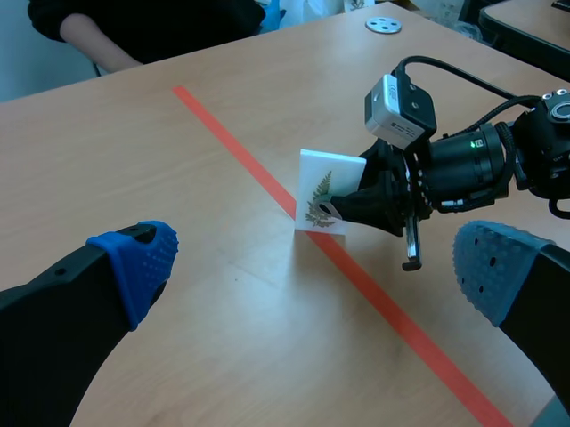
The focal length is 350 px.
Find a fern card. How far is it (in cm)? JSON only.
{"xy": [331, 173], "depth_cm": 31.7}
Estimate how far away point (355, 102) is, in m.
0.547
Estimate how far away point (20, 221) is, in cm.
37.1
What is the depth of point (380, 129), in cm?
24.7
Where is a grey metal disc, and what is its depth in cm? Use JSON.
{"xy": [378, 24], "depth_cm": 74.1}
